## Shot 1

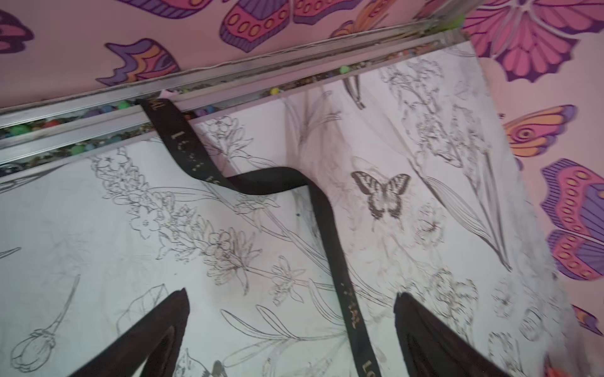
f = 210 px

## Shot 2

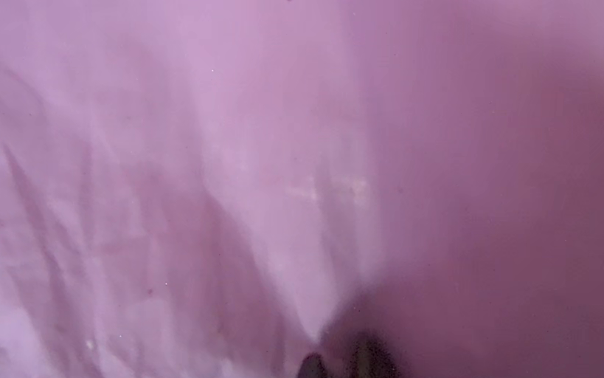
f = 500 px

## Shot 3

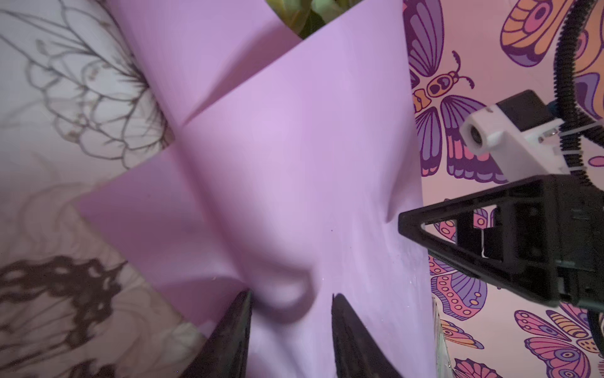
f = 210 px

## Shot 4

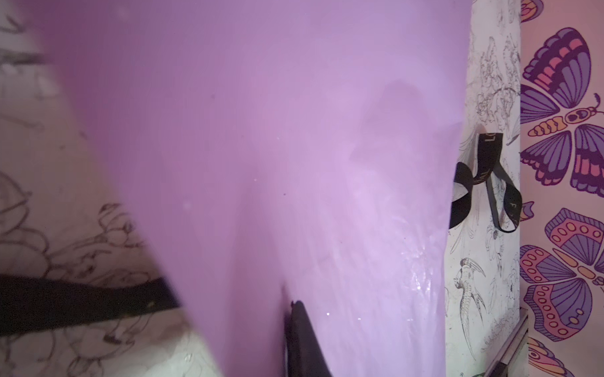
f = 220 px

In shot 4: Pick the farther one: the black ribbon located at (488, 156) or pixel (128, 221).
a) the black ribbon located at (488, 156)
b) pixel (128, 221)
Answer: a
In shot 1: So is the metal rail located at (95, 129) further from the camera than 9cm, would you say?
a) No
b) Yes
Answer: b
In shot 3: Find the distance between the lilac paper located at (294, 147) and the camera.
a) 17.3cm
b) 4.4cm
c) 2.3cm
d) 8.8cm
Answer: d
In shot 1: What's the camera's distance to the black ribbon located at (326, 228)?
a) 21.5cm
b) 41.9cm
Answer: a
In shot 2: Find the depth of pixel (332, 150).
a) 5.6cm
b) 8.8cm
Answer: b
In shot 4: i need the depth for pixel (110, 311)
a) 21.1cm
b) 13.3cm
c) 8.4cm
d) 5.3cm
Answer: c
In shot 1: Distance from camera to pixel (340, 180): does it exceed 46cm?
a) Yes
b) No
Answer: b
